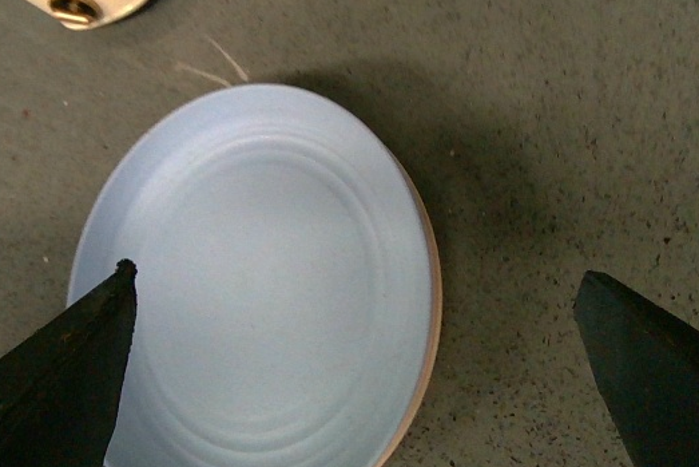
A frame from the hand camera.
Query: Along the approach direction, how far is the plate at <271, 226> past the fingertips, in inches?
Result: 6.4 in
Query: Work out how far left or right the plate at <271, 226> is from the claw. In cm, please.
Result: left: 2.7 cm
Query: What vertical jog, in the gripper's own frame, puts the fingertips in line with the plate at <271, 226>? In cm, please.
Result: down: 10.6 cm
